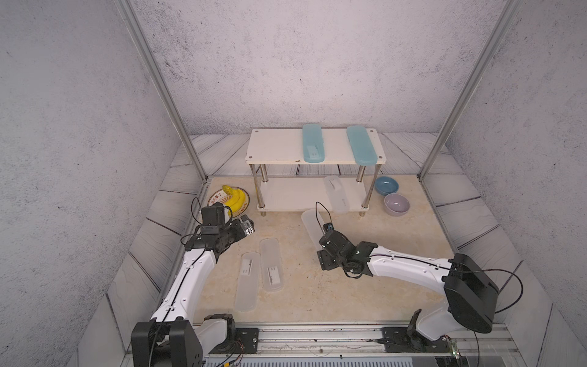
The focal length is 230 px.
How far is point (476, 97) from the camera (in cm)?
88.9
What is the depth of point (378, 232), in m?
1.020
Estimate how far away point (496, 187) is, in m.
0.805
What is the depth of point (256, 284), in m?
0.866
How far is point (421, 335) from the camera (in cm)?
62.8
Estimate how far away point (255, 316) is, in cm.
80.6
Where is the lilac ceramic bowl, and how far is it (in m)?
(395, 204), 1.081 m
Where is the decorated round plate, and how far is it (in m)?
(219, 195), 1.145 m
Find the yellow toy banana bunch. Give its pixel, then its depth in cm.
(236, 200), 106.5 cm
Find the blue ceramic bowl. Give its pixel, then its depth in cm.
(385, 185), 116.9 cm
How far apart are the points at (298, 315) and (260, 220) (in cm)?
43.9
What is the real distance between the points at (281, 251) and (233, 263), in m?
0.194
